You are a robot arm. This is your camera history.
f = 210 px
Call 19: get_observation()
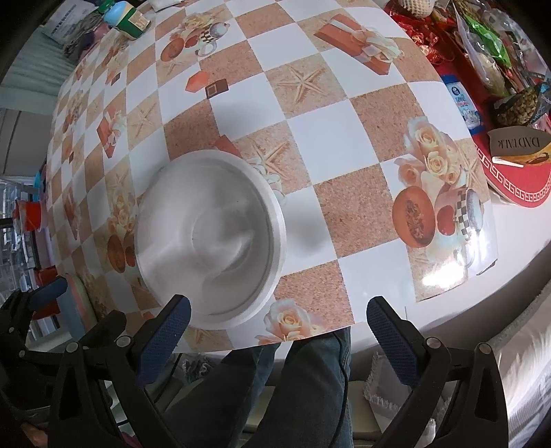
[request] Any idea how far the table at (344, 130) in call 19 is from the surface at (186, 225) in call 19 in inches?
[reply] 6.4 inches
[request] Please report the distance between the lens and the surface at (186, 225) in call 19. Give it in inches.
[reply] 7.0 inches
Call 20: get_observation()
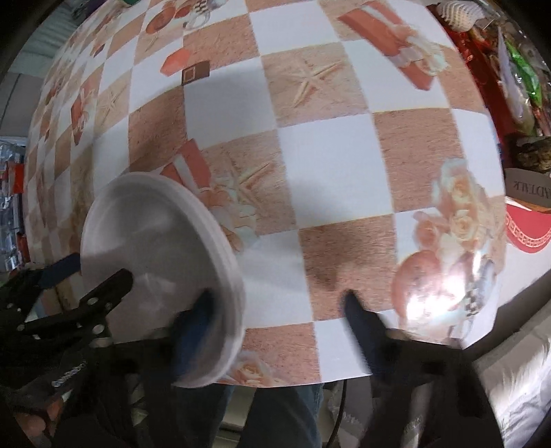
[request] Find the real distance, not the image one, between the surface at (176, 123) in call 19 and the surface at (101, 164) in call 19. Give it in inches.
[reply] 6.3 inches
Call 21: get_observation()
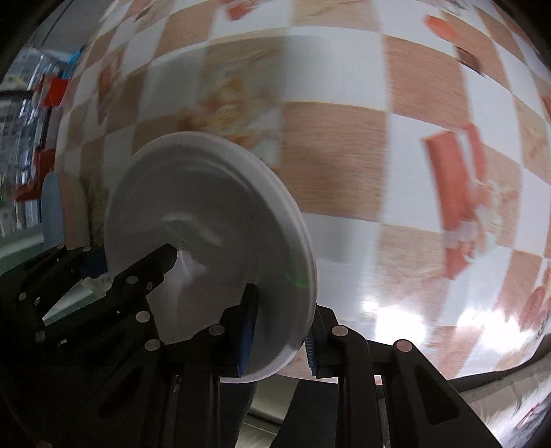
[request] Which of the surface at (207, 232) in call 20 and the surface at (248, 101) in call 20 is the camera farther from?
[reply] The surface at (248, 101) in call 20
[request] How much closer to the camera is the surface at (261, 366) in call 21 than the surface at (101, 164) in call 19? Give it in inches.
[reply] 5.0 inches
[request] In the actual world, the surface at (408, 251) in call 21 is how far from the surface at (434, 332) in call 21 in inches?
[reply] 4.0 inches
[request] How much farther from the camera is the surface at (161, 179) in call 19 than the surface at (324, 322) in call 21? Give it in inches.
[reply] 2.4 inches
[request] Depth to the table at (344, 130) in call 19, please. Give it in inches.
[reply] 6.3 inches
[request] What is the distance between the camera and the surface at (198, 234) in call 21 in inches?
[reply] 5.4 inches
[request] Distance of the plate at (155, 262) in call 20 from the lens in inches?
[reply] 5.3 inches
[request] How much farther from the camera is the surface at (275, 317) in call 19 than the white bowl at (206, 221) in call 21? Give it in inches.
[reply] 2.3 inches
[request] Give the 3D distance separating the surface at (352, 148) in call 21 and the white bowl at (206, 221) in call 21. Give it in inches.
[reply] 5.1 inches
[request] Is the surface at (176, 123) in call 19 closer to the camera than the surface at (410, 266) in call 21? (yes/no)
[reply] No
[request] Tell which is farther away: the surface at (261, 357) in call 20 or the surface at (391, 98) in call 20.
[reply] The surface at (261, 357) in call 20
